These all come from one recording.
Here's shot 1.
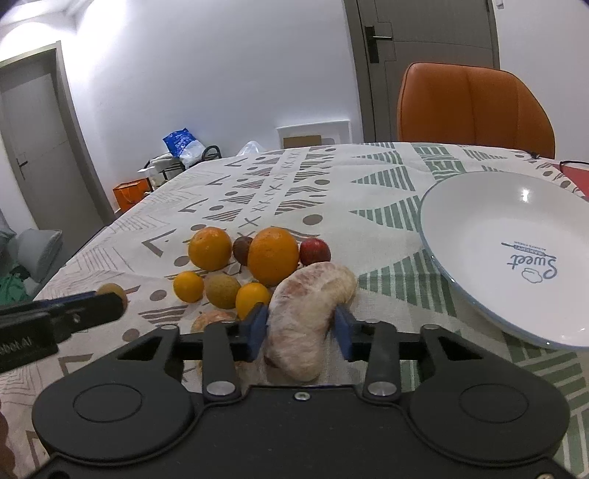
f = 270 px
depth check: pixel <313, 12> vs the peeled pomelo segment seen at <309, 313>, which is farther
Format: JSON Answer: {"estimate": "pixel <313, 12>"}
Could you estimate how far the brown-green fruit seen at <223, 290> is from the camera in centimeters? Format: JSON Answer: {"estimate_cm": 18.8}
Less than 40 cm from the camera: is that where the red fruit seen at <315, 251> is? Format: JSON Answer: {"estimate": true}
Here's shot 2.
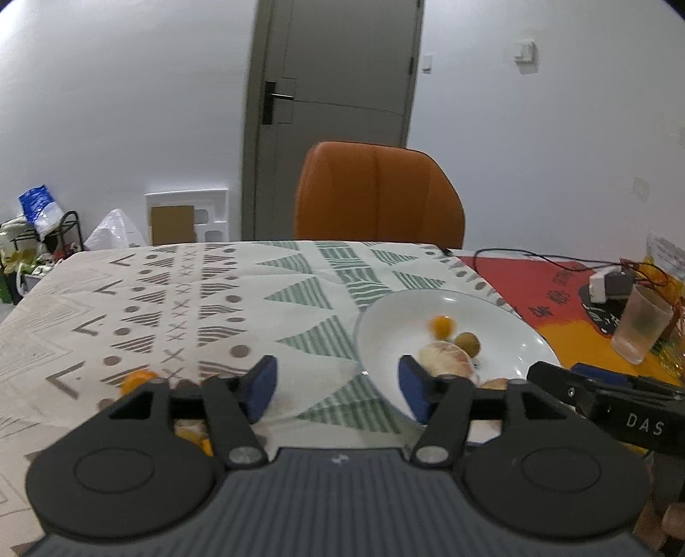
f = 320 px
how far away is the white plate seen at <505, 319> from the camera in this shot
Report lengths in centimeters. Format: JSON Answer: {"estimate_cm": 32.7}
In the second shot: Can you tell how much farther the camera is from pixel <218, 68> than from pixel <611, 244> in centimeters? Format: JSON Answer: {"estimate_cm": 60.6}
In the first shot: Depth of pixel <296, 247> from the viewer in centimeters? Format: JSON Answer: {"estimate_cm": 19.9}
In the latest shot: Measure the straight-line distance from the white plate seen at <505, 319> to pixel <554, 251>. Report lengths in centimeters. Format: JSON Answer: {"estimate_cm": 72.6}
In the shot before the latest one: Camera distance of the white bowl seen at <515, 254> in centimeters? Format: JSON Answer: {"estimate_cm": 17.5}
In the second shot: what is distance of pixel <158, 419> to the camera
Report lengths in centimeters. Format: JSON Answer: {"estimate_cm": 6.6}
